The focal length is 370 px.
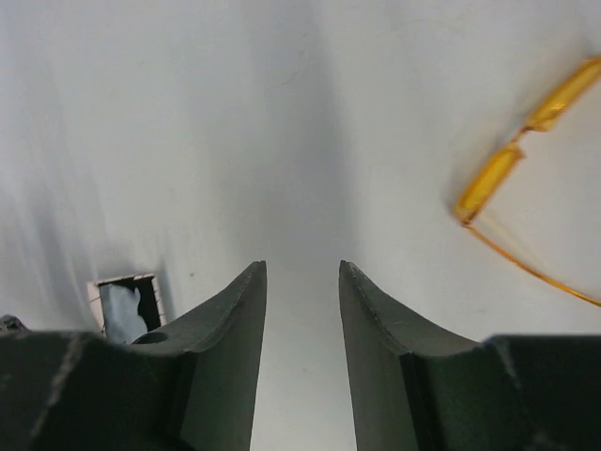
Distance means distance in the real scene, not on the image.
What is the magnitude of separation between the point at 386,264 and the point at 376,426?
236 mm

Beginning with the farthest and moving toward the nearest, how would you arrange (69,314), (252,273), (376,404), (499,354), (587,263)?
(69,314), (587,263), (252,273), (376,404), (499,354)

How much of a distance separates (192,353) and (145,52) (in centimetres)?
37.5

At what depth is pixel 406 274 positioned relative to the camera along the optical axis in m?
0.30

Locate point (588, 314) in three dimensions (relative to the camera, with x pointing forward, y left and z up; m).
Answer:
(0.266, -0.208, -0.063)

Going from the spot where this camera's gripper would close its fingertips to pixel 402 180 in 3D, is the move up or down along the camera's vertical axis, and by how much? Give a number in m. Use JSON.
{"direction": "up", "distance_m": 0.055}

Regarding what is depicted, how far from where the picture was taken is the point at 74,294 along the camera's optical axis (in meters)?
0.42

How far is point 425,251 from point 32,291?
45.2 cm

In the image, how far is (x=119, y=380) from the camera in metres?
0.04

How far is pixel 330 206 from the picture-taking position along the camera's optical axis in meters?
0.32

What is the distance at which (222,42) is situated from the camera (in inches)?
12.87

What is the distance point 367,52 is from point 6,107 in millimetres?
413

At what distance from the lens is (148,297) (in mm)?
371

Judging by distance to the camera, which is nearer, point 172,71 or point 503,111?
point 503,111

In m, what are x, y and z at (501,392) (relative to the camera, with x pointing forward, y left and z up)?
(0.033, -0.018, -0.015)

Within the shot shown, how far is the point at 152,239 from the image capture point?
375 mm

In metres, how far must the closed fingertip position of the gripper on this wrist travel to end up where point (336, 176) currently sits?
0.17

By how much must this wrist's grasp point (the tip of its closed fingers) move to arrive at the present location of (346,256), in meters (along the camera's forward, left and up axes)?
(0.166, -0.037, -0.007)

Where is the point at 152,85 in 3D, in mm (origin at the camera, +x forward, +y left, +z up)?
(355, 148, 139)

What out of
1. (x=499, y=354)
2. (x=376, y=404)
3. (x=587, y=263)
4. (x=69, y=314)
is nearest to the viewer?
(x=499, y=354)

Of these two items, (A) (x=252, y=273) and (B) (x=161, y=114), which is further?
(B) (x=161, y=114)

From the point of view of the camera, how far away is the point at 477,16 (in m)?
0.26

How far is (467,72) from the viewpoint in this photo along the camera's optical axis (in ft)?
0.89

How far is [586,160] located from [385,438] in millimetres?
272

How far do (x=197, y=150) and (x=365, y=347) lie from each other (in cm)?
30.5

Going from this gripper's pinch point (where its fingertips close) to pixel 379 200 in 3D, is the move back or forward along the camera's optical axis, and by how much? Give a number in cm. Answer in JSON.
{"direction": "forward", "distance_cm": 15.2}

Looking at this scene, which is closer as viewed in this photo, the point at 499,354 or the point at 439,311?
the point at 499,354
